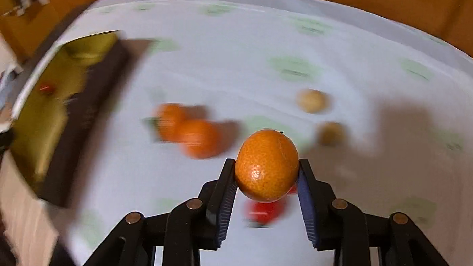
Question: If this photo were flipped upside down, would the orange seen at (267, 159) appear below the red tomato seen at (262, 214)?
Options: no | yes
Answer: yes

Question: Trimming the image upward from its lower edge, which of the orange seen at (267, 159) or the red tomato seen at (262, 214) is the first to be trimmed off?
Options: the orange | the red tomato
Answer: the red tomato

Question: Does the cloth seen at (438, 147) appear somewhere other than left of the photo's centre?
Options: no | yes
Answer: yes

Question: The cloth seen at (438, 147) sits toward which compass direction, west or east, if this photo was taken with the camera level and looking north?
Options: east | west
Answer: east

